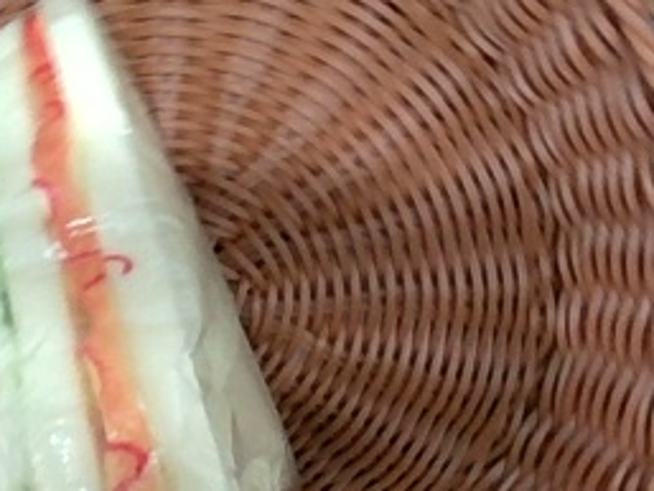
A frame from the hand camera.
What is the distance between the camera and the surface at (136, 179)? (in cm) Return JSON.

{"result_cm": 21.4}

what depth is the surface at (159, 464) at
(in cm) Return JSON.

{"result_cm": 18.0}

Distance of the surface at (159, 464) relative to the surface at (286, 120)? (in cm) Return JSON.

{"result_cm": 12.4}

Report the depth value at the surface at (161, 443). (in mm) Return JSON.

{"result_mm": 182}

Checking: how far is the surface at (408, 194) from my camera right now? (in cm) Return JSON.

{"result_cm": 28.2}

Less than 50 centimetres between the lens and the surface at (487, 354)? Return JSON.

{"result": true}

